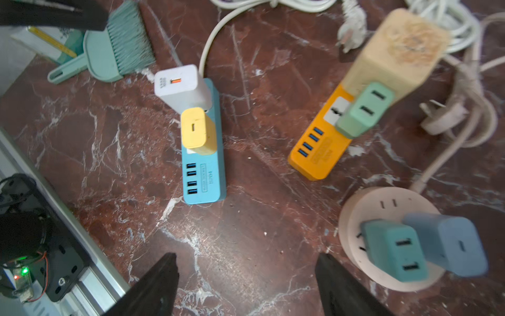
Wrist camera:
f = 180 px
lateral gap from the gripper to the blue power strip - 6 centimeters left
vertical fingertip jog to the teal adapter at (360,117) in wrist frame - 5 centimeters up
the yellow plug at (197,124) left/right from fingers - 6 centimeters left
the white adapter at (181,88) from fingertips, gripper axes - 7 centimeters left, 7 centimeters up, 14 centimeters forward
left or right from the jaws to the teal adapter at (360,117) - right
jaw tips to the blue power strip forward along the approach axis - 13 centimeters
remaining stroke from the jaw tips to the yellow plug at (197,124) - 13 centimeters
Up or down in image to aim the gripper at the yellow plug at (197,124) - up
